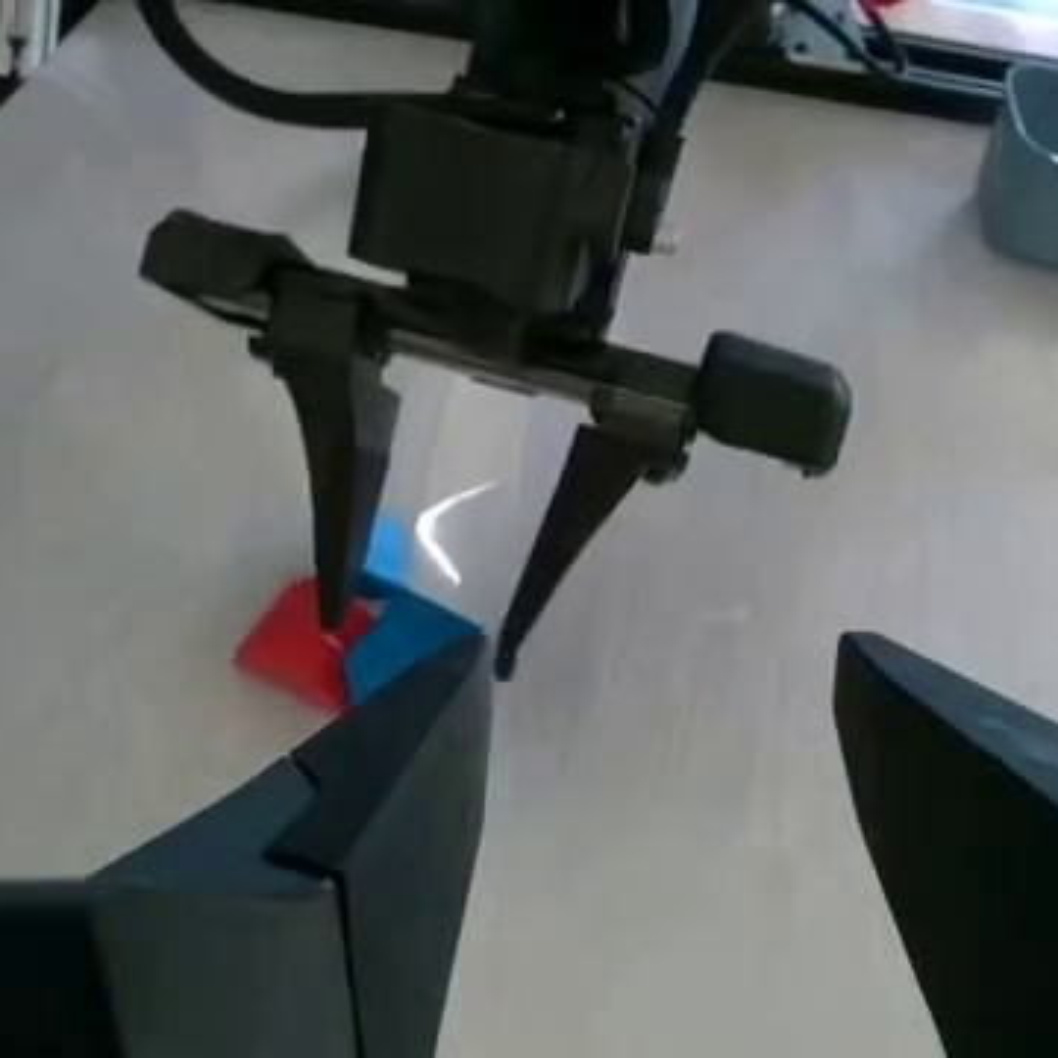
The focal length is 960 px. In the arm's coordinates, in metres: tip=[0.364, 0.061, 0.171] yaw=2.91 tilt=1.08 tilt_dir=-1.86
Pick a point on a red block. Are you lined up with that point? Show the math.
Red block: pixel (283, 636)
Where the gripper would land if lowered vertically: (568, 1048)
Gap right in the image: about -0.089 m
Gap up in the image: about 0.101 m
Image right, in the arm's axes = (cos(yaw), sin(yaw)) = (cos(2.91), sin(2.91)) = (-0.973, 0.230)
Image up, in the arm's axes = (-sin(yaw), cos(yaw)) = (-0.230, -0.973)
Move = gap right * image right + gap up * image up = -0.089 * (-0.973, 0.230) + 0.101 * (-0.230, -0.973) = (0.063, -0.119) m
Target = tip + move = (0.364, 0.061) + (0.063, -0.119) = (0.427, -0.058) m
Distance to move = sqrt(0.063^2 + (-0.119)^2) = 0.135 m
Lined up (within 0.02 m)? 0.135 >= 0.02, so no
